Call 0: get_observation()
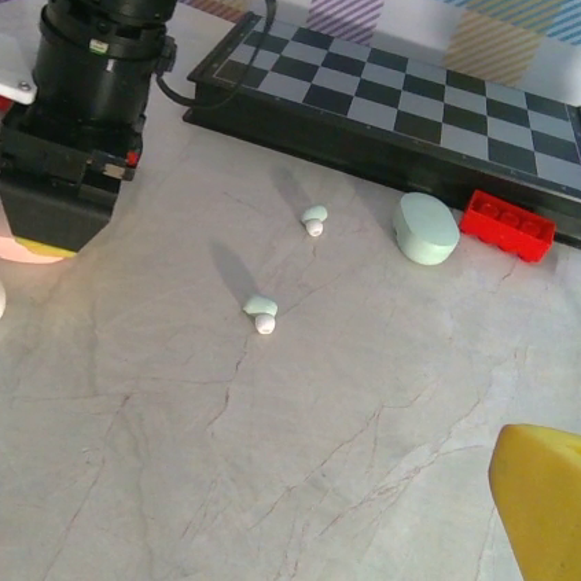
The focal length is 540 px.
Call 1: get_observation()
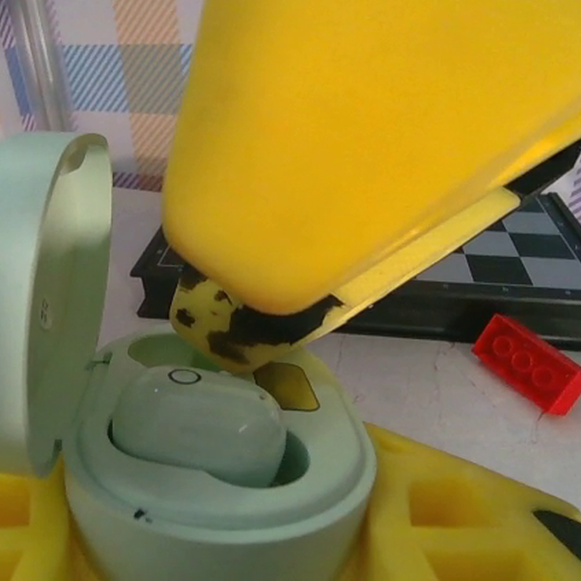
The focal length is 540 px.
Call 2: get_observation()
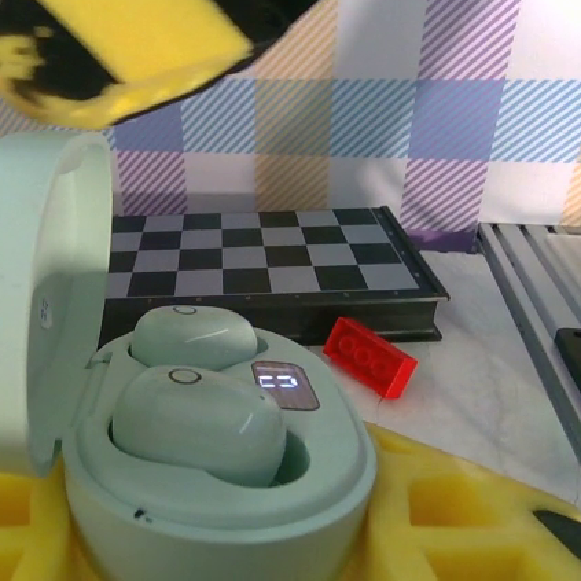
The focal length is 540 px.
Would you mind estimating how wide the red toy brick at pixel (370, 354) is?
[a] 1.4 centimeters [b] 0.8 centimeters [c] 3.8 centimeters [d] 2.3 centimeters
[c] 3.8 centimeters
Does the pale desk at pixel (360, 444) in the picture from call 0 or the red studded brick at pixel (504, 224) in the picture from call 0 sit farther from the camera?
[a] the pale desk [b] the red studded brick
[b] the red studded brick
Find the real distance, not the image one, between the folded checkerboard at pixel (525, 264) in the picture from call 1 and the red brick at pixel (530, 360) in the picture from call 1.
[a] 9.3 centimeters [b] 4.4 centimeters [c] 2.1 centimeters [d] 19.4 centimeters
[a] 9.3 centimeters
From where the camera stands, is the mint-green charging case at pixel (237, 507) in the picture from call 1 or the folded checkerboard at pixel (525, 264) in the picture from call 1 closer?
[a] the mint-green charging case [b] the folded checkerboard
[a] the mint-green charging case
